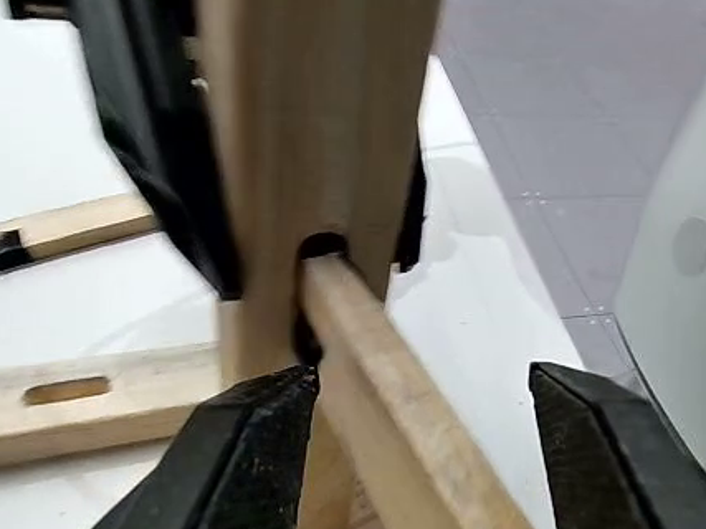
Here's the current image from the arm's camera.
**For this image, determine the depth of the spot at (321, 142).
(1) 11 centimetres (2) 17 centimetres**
1

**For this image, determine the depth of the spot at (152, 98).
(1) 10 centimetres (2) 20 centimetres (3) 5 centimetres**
1

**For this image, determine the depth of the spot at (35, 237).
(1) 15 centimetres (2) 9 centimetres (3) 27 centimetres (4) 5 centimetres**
3

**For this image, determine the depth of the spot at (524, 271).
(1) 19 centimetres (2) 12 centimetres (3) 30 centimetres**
3

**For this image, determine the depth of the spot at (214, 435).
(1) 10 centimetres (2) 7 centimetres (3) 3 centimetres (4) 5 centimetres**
2

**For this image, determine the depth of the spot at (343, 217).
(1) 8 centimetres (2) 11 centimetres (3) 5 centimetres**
2

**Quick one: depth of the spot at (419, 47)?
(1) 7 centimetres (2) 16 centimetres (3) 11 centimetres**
3

